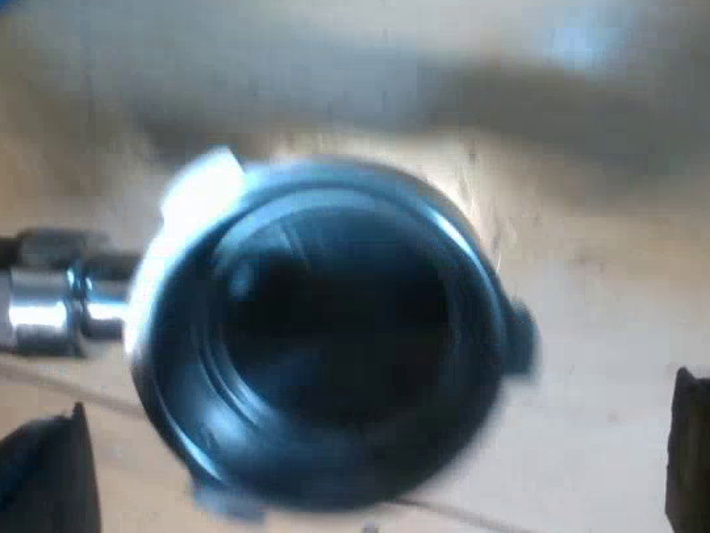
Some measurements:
From where the camera is, is the surface at x=690, y=11 the more distant one compared to the surface at x=513, y=254? Answer: No.
For this image, determine the depth of the surface at x=564, y=511. Answer in m. Roughly is fine. Answer: The depth is 0.25 m.
Estimate depth: the surface at x=518, y=183. Answer in m. Roughly is fine. Answer: That's 0.23 m.
Tell me how far into the scene the surface at x=270, y=155 sits, measured from the camera. Answer in m. Roughly is fine. Answer: Around 0.25 m.
How far from the camera would you say the surface at x=569, y=292 is? Answer in m. Roughly is fine. Answer: Estimated at 0.23 m.
Give me the range from the camera to the surface at x=159, y=12. Answer in m. Roughly is fine. Answer: 0.25 m from the camera.
